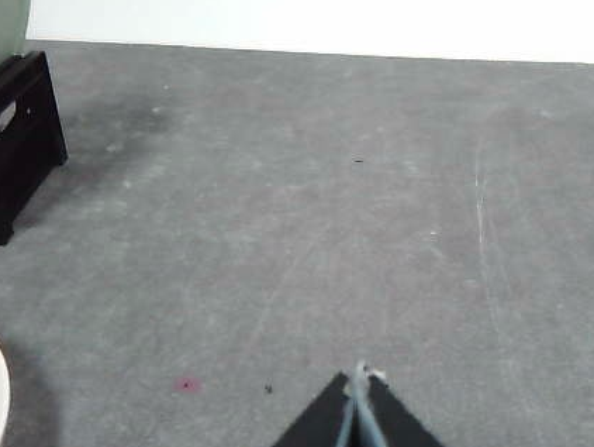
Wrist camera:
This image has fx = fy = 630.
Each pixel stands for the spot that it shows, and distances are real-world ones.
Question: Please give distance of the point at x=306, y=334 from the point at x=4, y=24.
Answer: 26.5 cm.

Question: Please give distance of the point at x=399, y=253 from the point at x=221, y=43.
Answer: 44.1 cm.

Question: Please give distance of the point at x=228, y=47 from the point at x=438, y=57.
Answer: 23.9 cm.

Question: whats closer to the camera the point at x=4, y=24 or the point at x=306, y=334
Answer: The point at x=306, y=334.

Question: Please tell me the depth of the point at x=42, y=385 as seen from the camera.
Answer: 29.2 cm.

